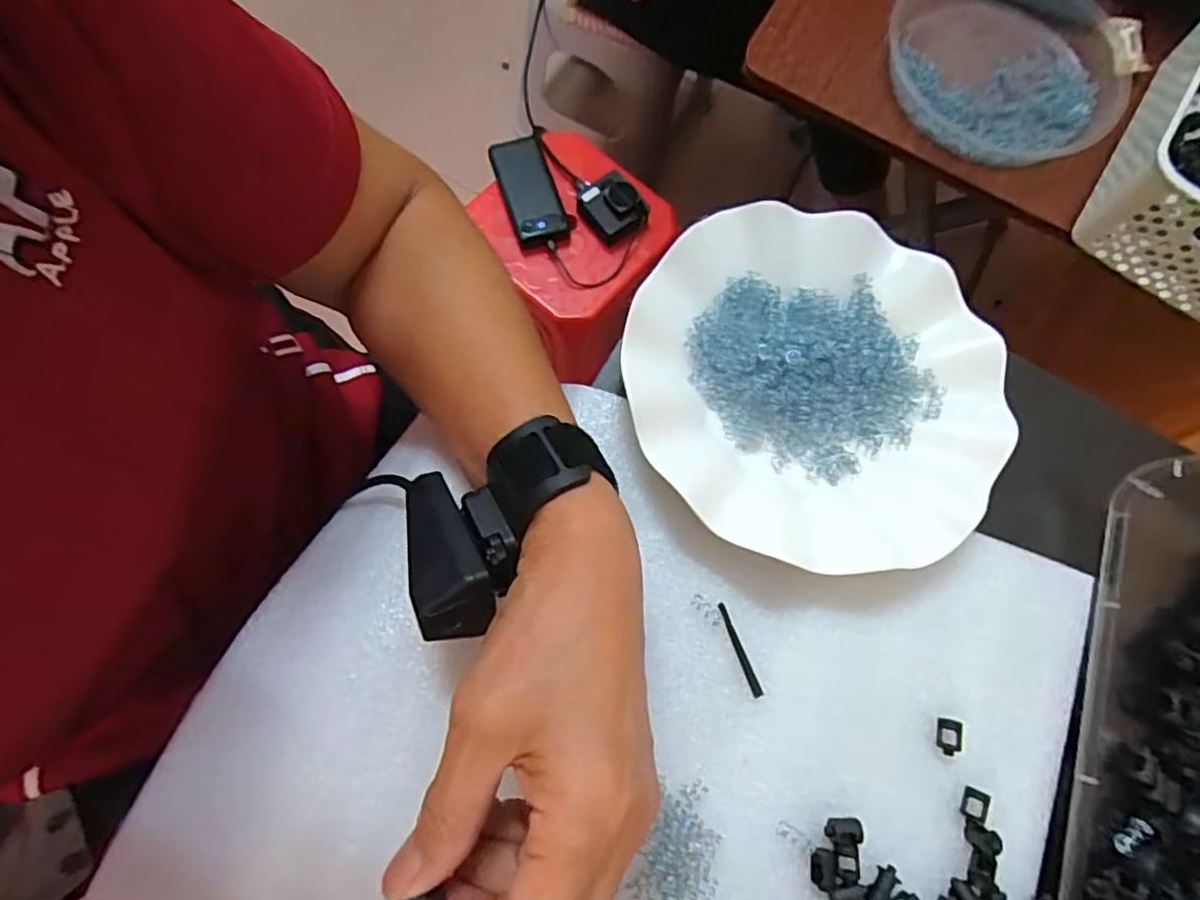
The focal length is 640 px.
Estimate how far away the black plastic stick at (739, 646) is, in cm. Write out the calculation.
Endpoints: (720, 602), (759, 697)
Physical span ≈ 4.6 cm
Apparent span = sqrt((759 - 720)^2 + (697 - 602)^2) = 103 px
Distance = focal length * physical span / apparent span = 640 * 4.6 / 103 = 28.6 cm
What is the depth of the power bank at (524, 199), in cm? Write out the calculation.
Endpoints: (508, 141), (546, 243)
Physical span ≈ 14.6 cm
Apparent span = sqrt((546 - 508)^2 + (243 - 141)^2) = 109 px
Distance = focal length * physical span / apparent span = 640 * 14.6 / 109 = 85.7 cm
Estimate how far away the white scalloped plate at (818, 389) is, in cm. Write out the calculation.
Endpoints: (621, 374), (1005, 374)
Physical span ≈ 18.6 cm
Apparent span = 1005 - 621 = 384 px
Distance = focal length * physical span / apparent span = 640 * 18.6 / 384 = 31.0 cm
